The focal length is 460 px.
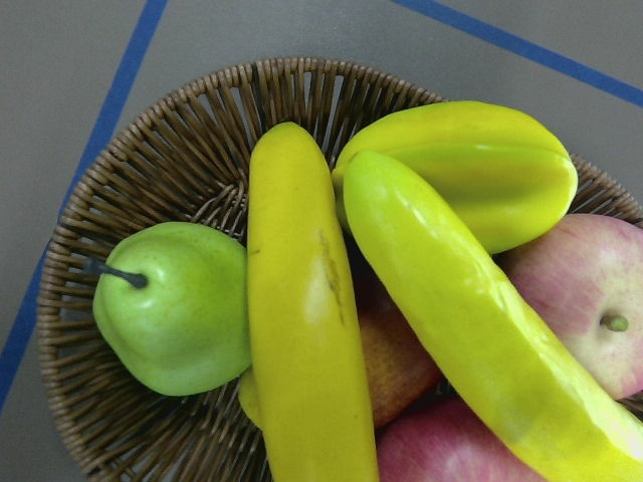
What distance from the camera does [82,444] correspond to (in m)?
0.198

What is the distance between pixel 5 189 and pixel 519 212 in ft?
0.806

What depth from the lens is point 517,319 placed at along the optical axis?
0.156m

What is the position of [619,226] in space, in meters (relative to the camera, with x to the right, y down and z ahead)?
(0.129, -0.006, 0.201)

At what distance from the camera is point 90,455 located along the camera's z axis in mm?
199

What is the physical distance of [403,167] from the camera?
0.578 ft

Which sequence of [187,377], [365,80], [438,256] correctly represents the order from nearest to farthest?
[438,256]
[187,377]
[365,80]

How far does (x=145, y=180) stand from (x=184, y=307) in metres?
0.089

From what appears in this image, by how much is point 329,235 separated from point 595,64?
215 mm

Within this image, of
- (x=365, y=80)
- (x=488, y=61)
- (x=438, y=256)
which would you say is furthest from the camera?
(x=488, y=61)

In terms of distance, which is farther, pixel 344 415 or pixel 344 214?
pixel 344 214

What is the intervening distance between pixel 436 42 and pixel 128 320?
22.0 centimetres

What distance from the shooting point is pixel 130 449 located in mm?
213

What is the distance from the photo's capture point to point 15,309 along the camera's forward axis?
9.08 inches

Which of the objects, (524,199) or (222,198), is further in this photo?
(222,198)

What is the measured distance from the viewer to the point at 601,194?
0.785ft

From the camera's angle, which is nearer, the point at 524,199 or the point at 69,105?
the point at 524,199

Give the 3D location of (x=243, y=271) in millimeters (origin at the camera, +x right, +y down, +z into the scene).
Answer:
(-32, 13, 191)

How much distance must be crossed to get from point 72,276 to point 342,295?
0.125 m

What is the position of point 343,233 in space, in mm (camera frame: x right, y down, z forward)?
(9, -2, 193)

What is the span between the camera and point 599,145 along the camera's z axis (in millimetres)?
275

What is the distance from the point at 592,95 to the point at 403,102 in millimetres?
128

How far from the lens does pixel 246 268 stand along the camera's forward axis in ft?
0.627
